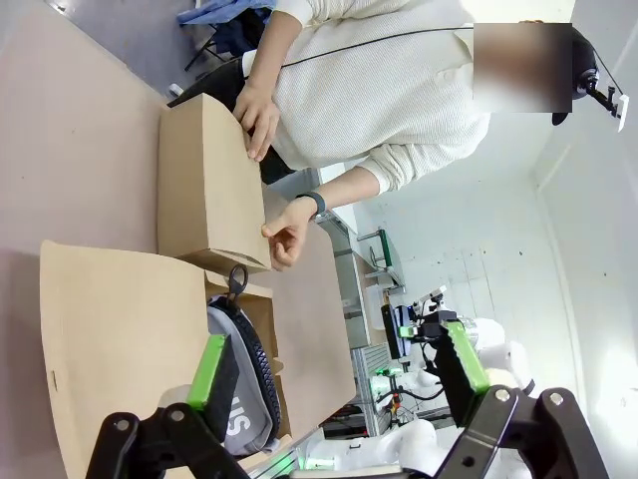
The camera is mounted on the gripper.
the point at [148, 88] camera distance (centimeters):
48.5
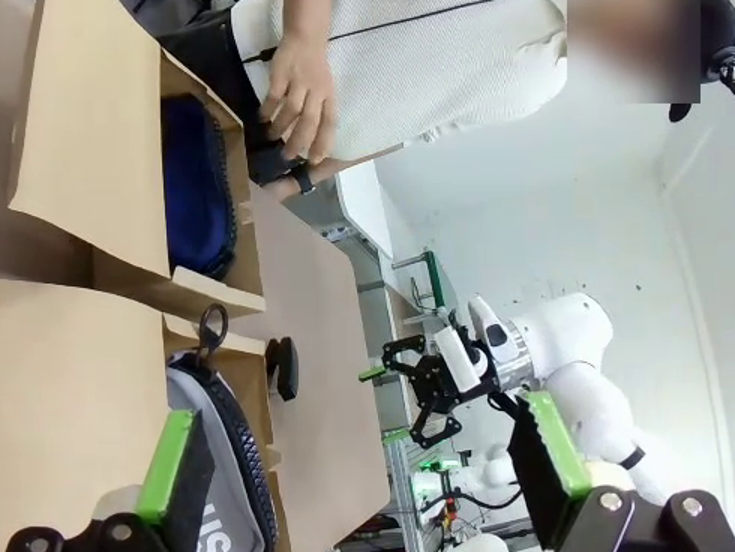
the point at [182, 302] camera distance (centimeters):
45.7
